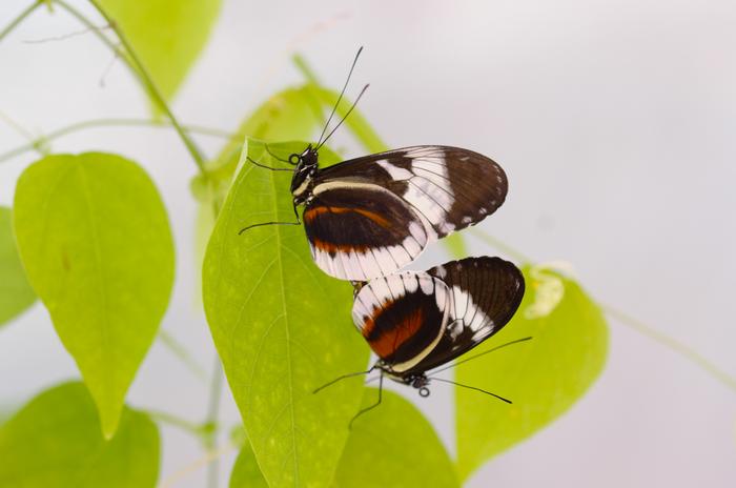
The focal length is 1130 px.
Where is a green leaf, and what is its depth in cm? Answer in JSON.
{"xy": [98, 264], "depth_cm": 25.2}
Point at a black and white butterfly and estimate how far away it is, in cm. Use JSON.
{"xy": [388, 204], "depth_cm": 20.5}
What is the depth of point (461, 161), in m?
0.202
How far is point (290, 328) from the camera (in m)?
0.207
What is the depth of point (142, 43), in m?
0.319
